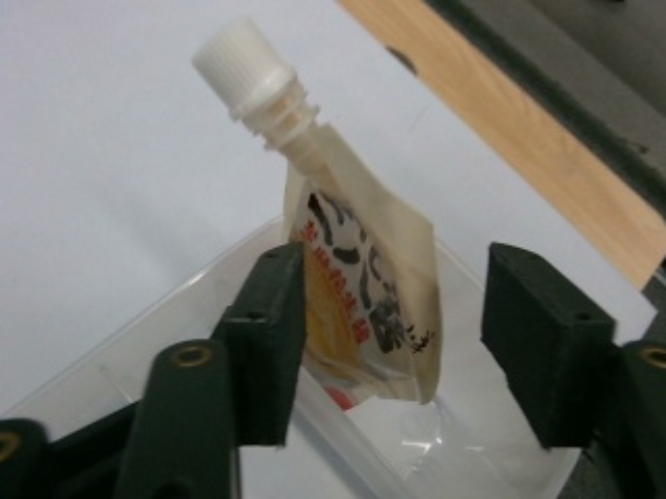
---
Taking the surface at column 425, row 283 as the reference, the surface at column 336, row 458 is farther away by 5.3 in.
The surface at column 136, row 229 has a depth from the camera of 9.8 in.
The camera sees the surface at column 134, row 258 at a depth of 9.6 in.
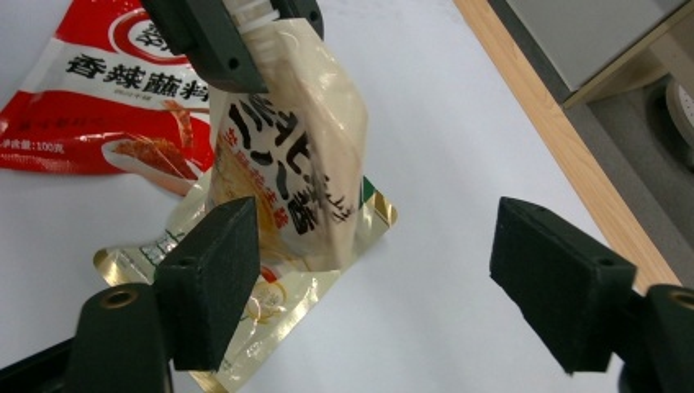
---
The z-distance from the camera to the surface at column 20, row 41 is 11.3 in.
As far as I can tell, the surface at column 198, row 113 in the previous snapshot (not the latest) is 11.2 in from the camera.
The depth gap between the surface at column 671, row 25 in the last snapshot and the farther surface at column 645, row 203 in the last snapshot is 9.6 in.
